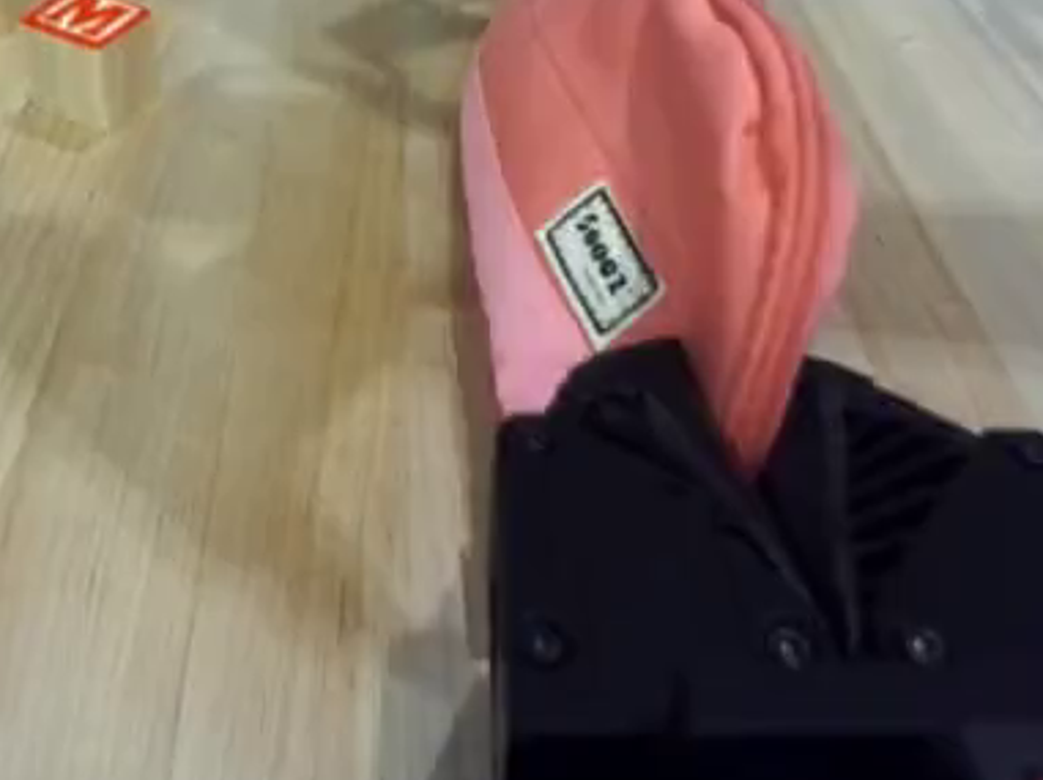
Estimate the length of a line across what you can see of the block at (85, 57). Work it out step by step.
Real size ≈ 3.7 cm
Endpoints: (29, 62), (154, 52)
Size in pixels = √((154 − 29)² + (62 − 52)²) = 125 px
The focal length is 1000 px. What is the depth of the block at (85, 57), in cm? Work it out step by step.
Distance = focal length × real size ÷ size in pixels = 1000 × 3.7 ÷ 125 = 29.6 cm
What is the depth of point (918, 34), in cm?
45.6
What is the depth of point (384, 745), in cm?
19.6
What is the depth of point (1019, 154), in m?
0.394
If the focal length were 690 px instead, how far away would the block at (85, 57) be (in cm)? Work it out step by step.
Distance = focal length × real size ÷ size in pixels = 690 × 3.7 ÷ 125 = 20.4 cm
